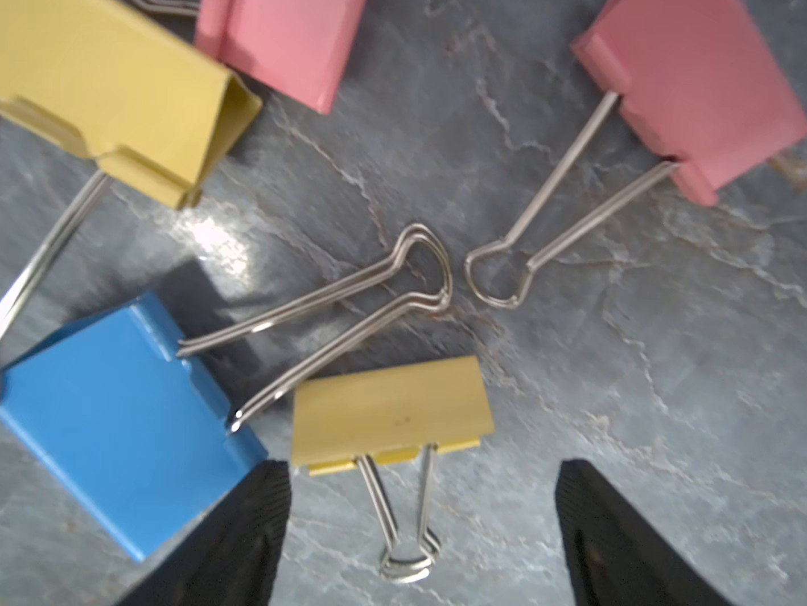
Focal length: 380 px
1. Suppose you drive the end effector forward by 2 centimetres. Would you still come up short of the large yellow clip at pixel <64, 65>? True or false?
False
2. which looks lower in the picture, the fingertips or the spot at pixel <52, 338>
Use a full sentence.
The fingertips are lower in the picture.
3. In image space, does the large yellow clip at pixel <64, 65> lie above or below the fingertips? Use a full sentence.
In the photo, the large yellow clip at pixel <64, 65> is above the fingertips.
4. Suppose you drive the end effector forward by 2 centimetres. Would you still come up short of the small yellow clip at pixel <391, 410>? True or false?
False
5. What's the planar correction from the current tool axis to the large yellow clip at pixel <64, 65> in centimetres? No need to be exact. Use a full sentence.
To center the large yellow clip at pixel <64, 65> on the tool axis, the gripper moves 6 centimetres to the left and 9 centimetres up.
